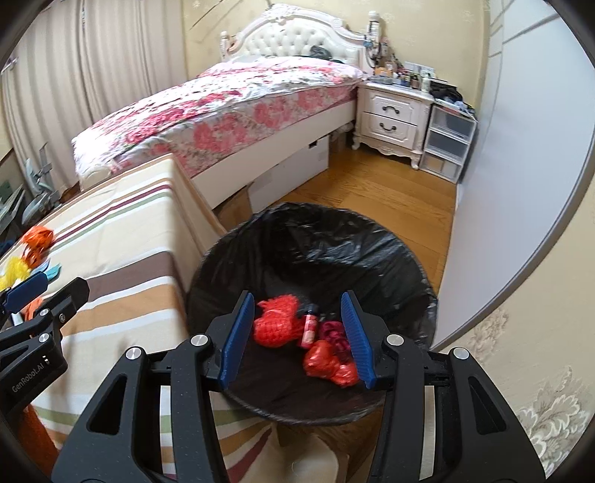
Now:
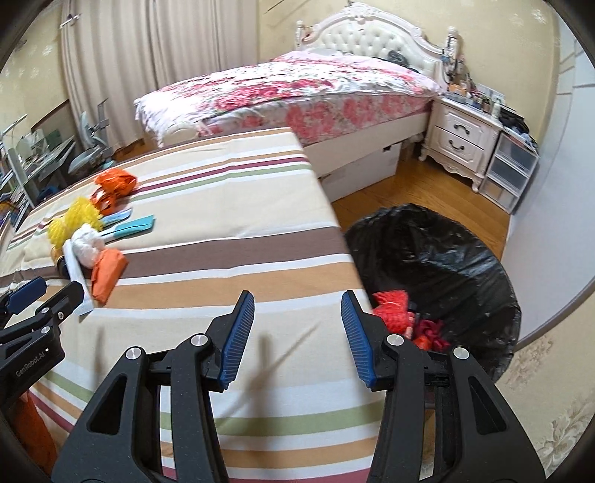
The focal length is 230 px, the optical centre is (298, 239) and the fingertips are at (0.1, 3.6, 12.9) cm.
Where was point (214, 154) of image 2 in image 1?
[105, 196]
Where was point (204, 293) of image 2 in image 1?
[82, 323]
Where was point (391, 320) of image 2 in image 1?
[270, 329]
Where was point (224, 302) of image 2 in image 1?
[88, 328]
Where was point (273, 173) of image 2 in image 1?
[137, 207]
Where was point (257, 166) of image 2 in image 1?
[129, 203]
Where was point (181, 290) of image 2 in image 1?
[70, 322]
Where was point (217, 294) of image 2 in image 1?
[87, 323]
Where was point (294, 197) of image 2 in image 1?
[144, 228]
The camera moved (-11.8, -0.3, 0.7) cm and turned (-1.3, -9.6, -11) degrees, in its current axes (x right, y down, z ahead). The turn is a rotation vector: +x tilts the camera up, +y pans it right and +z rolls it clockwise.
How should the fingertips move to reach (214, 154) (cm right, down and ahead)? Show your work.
Match in image 1: (105, 196)
Lens distortion: too large to triangulate
Estimated depth ≈ 30.2 cm
Right of the camera ≈ -12.2 cm
Down from the camera ≈ -12.5 cm
From the fingertips = (right, down, depth) - fingertips = (-12.2, -12.5, 30.2) - (0.1, 3.6, 12.9) = (-12.3, -16.1, 17.3) cm
Is that point where the fingertips would close? no
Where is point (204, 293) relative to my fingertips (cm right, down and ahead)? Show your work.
Match in image 1: (82, 323)
Lens distortion: too large to triangulate
Estimated depth ≈ 15.2 cm
Right of the camera ≈ -6.7 cm
Down from the camera ≈ 3.9 cm
From the fingertips = (right, down, depth) - fingertips = (-6.7, 3.9, 15.2) - (0.1, 3.6, 12.9) = (-6.8, 0.3, 2.3) cm
Is that point where the fingertips would close? no
